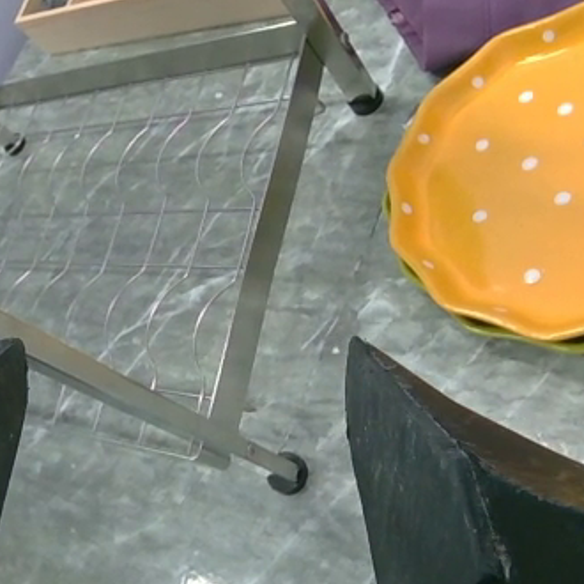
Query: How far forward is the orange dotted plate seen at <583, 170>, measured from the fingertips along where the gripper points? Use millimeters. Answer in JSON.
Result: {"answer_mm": 189}
